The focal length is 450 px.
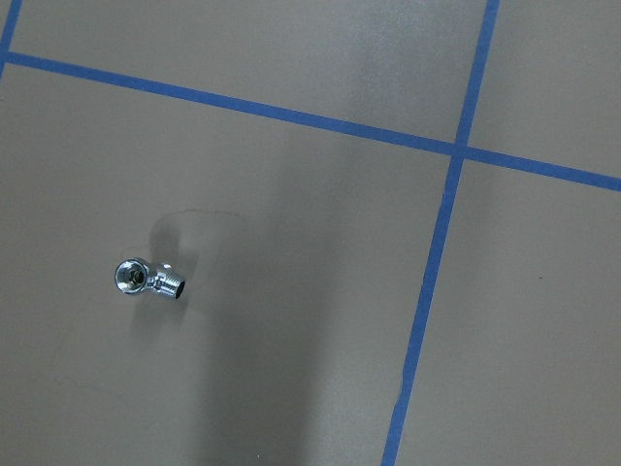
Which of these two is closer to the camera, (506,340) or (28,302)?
(506,340)

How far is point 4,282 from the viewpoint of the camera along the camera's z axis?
377 millimetres

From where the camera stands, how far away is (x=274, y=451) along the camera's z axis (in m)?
0.35

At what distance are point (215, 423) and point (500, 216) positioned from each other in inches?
10.99

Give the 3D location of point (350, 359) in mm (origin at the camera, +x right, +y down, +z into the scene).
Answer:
(32, 101, 354)

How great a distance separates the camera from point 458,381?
0.35 metres

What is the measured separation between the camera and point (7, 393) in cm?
37.1

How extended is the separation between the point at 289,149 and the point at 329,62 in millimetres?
79

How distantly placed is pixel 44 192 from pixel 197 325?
0.17 meters

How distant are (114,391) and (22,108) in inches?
10.00

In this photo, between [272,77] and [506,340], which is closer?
[506,340]

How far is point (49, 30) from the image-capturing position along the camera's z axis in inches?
15.26

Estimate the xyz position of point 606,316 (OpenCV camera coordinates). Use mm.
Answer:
(227, 66, 342)

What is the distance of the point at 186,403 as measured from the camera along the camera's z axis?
361mm

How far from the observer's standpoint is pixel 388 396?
350 millimetres

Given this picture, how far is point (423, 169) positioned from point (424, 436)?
20.9 centimetres

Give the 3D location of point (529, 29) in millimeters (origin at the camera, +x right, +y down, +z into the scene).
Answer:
(176, -162, 359)

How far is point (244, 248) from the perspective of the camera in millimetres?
365

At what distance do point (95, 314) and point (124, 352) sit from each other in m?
0.04

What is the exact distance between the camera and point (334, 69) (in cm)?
36.8
